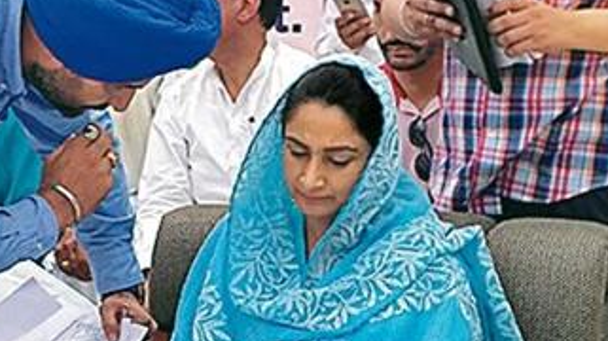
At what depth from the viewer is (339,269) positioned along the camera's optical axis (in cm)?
237

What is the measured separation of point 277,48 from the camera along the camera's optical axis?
396 cm

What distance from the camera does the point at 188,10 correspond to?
2131 millimetres

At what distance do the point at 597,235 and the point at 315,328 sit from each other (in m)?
0.50

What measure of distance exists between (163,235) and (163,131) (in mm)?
1156

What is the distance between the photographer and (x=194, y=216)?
2800 millimetres

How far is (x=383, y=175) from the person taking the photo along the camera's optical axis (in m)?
2.35

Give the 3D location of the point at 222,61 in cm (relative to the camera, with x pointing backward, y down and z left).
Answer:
(-389, -30, 22)

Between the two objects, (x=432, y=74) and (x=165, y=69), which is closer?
(x=165, y=69)

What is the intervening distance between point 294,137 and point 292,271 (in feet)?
0.77

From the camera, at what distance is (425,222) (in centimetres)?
237

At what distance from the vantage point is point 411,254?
2.32 metres

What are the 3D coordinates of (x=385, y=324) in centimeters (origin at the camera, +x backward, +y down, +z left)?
(-227, 25, -13)

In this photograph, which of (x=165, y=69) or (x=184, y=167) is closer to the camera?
(x=165, y=69)

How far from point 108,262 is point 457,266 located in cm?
72

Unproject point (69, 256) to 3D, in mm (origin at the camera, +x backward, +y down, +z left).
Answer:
(-3480, 209, 569)

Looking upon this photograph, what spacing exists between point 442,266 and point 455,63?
50cm

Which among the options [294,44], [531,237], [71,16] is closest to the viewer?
[71,16]

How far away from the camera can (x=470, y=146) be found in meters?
2.61

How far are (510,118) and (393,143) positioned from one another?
280 mm

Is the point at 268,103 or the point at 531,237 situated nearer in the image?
the point at 531,237

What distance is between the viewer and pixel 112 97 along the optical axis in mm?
2176

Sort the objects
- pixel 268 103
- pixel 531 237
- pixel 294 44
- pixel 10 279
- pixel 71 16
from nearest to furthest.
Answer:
1. pixel 71 16
2. pixel 531 237
3. pixel 10 279
4. pixel 268 103
5. pixel 294 44
